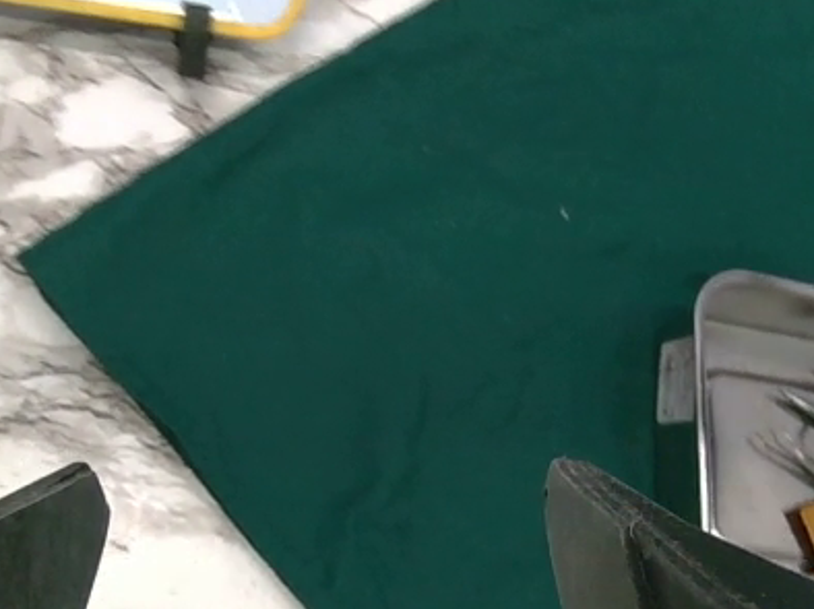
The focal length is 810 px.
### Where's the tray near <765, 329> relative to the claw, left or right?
right

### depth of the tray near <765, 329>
42.3 cm

